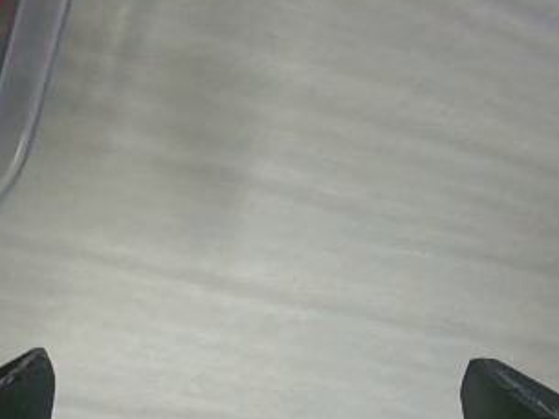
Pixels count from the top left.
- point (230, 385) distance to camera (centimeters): 33.0
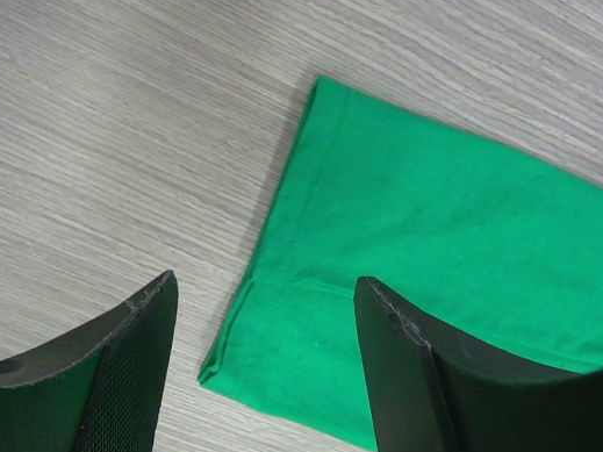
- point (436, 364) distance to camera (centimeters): 8.1
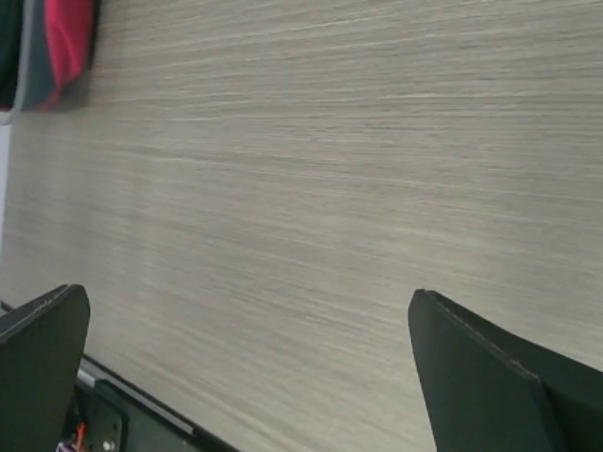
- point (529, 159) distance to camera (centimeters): 30.5
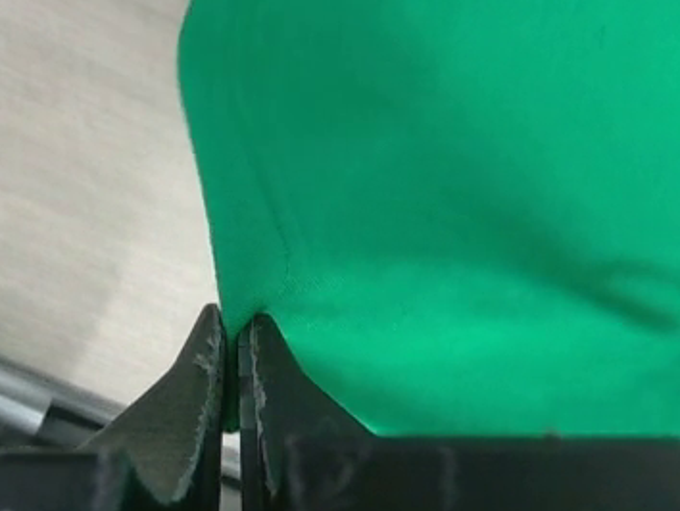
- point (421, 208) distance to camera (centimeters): 27.4
